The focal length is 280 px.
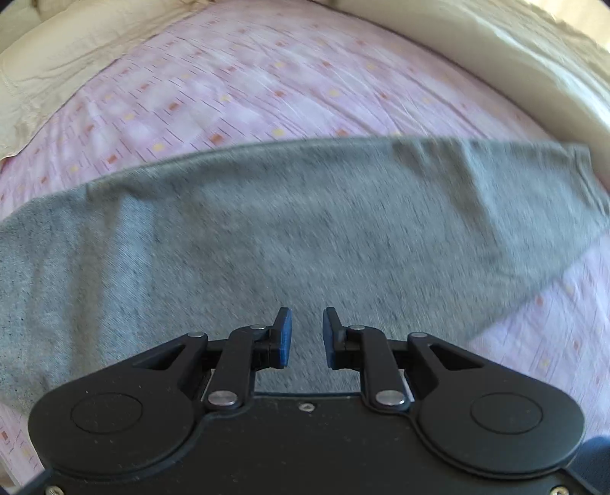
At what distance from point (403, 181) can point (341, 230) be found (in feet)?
0.246

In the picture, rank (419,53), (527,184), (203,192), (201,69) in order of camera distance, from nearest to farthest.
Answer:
(203,192) < (527,184) < (201,69) < (419,53)

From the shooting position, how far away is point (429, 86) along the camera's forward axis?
297mm

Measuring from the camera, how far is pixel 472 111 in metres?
0.288

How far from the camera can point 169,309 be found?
0.559 ft

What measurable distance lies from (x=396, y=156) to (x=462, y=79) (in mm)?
229

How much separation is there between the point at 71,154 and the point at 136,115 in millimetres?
97

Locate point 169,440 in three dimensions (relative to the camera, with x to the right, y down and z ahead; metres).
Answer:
(-0.028, 0.039, 0.043)

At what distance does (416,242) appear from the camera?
0.209m

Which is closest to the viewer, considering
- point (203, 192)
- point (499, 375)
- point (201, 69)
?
point (499, 375)

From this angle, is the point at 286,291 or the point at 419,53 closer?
the point at 286,291

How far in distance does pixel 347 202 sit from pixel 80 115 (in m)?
0.375

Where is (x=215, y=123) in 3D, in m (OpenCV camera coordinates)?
(-0.090, -0.123, 0.249)

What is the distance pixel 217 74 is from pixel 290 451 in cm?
35.9

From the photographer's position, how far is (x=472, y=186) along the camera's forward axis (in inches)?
9.12

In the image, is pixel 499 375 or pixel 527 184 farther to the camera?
pixel 527 184

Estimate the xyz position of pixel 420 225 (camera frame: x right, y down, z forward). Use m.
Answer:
(0.090, -0.019, 0.215)

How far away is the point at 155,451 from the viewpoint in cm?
3.9

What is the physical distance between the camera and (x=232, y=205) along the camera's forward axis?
0.677 ft

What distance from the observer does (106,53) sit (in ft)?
1.017

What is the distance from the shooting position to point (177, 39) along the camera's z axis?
12.84 inches

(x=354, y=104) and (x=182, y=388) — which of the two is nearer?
(x=182, y=388)

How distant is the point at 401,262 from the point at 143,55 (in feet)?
1.521
